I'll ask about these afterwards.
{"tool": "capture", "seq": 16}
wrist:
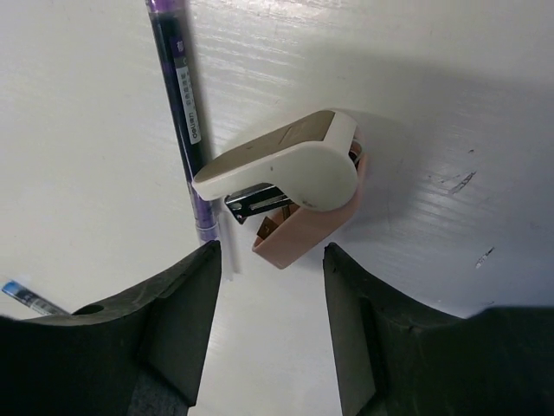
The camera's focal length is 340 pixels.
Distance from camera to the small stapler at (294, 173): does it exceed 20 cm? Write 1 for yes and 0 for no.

0

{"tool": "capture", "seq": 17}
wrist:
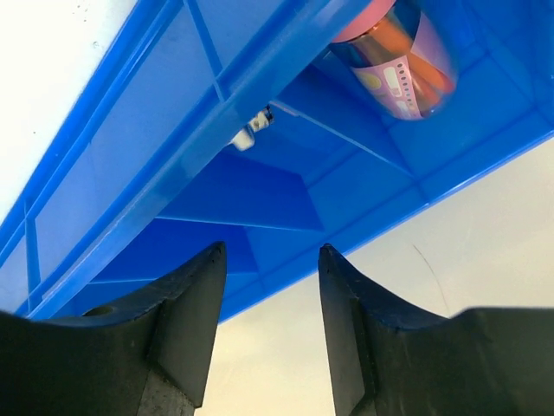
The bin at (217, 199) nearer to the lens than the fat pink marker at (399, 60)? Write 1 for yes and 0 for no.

0

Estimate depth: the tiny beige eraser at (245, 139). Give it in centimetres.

About 18.6 cm

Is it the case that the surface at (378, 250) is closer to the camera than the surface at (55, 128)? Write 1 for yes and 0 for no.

0

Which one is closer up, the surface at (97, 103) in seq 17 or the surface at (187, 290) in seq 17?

The surface at (187, 290) in seq 17

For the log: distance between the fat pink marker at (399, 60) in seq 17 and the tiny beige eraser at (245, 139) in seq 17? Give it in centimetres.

About 8.5 cm

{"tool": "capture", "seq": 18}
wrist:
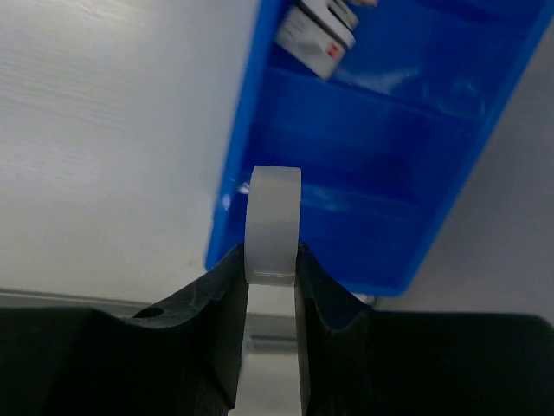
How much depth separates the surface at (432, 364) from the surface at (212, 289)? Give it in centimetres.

About 6.1 cm

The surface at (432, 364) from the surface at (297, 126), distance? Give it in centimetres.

About 30.7 cm

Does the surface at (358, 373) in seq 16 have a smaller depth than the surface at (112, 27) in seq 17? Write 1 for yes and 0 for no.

1

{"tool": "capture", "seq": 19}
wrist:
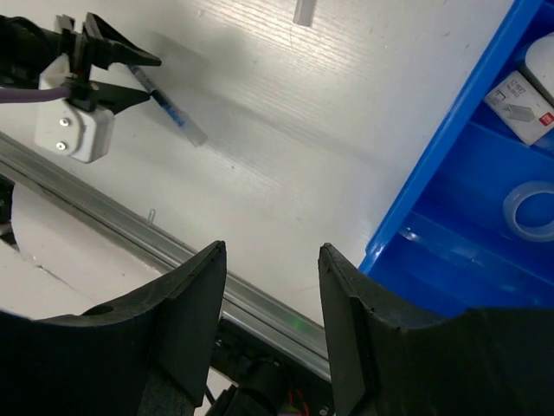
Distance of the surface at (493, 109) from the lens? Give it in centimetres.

About 27.9 cm

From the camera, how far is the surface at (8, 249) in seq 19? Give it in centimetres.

About 62.5 cm

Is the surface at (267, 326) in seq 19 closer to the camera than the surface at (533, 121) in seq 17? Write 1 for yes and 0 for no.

0

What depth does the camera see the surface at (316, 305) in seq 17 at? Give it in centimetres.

About 38.5 cm

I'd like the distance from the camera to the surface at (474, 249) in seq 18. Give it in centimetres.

About 36.4 cm

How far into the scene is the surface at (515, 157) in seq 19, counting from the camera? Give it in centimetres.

About 29.6 cm

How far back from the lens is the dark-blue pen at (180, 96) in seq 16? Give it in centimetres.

About 12.8 cm

